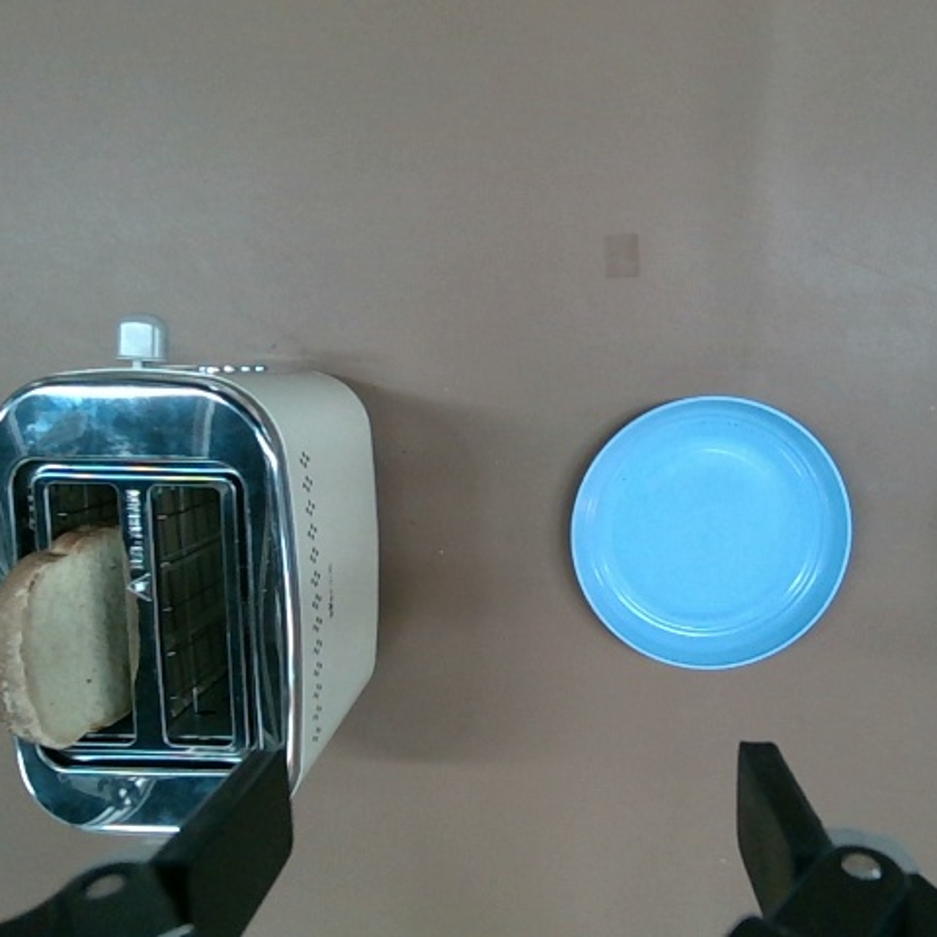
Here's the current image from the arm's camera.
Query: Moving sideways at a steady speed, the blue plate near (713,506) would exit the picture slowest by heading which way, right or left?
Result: Left.
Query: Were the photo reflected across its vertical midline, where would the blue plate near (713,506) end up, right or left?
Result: Left.
